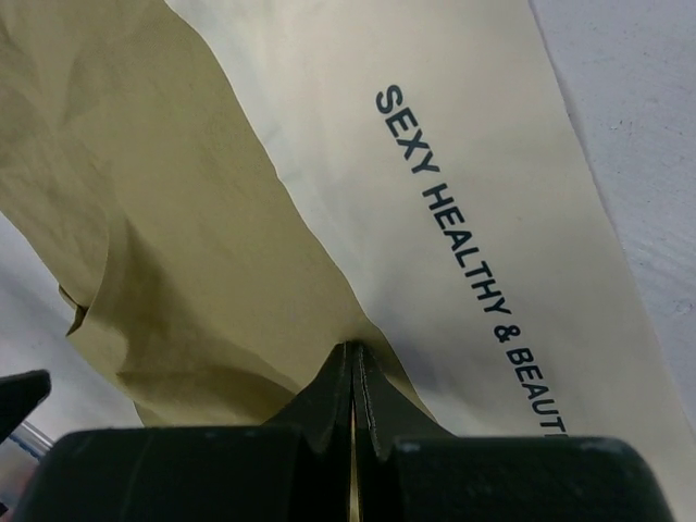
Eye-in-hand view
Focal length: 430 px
The distance between the lens and the point at column 219, row 350 is 7 inches.
From the point at column 100, row 91 to the point at column 262, row 64 it is 3 inches.
The distance between the lens and the point at column 87, row 333 is 8 inches.
